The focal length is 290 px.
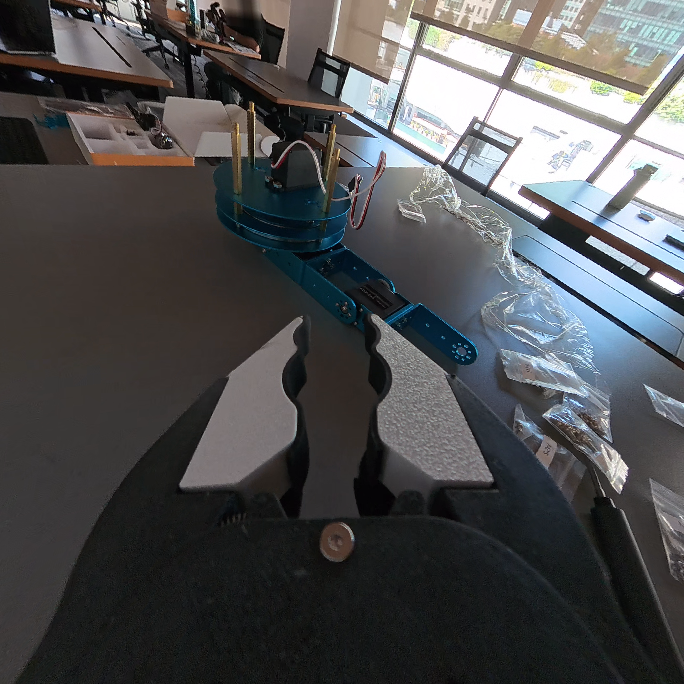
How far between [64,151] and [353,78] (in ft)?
14.477

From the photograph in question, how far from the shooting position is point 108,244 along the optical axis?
0.771 feet

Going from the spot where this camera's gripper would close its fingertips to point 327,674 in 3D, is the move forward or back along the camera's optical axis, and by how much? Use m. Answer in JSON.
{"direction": "back", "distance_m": 0.116}

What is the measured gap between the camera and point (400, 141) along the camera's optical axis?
384.9 cm

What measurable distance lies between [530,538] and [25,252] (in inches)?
12.72

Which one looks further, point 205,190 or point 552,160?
point 552,160

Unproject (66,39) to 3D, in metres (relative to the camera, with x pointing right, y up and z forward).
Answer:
(-1.579, 1.733, 1.642)

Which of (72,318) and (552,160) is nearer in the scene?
(72,318)

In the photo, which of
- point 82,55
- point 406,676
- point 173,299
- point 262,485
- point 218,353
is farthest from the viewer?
point 82,55

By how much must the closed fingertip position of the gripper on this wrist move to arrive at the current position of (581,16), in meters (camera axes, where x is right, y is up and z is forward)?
(1.910, 2.572, 2.129)

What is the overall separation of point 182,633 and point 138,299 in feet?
0.716

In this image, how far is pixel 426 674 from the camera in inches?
1.47

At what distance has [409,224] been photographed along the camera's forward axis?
40.7cm

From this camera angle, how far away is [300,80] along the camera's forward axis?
265.4 centimetres

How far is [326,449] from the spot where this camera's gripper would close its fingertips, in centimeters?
7.8

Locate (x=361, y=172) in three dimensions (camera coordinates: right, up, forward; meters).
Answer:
(0.033, 0.295, 0.500)

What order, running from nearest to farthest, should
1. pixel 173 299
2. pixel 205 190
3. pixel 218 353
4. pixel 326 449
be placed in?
1. pixel 326 449
2. pixel 218 353
3. pixel 173 299
4. pixel 205 190

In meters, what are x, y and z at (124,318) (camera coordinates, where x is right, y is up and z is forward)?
(-0.146, 0.016, 0.193)

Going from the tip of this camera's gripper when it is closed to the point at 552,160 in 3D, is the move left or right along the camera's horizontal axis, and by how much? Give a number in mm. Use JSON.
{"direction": "right", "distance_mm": 2017}

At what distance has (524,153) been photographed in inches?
113.86

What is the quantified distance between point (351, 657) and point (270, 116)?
9.763 ft

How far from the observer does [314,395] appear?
0.626 ft

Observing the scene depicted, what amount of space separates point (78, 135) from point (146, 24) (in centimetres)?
550.5

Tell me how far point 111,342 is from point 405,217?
38.5 centimetres

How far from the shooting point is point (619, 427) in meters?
0.243

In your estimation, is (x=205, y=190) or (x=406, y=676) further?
(x=205, y=190)

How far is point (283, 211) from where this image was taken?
0.734 ft
